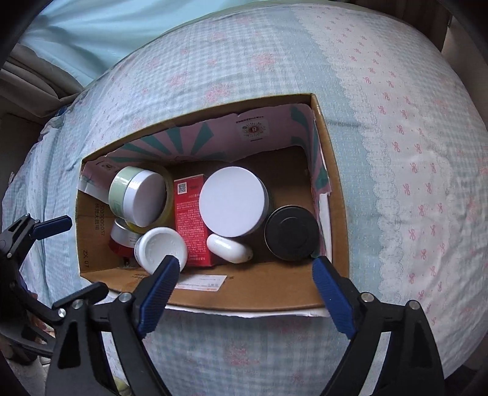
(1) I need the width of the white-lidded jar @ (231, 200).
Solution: Approx. 0.07 metres.
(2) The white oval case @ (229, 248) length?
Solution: Approx. 0.05 metres.
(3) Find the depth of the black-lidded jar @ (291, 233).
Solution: Approx. 0.17 metres.
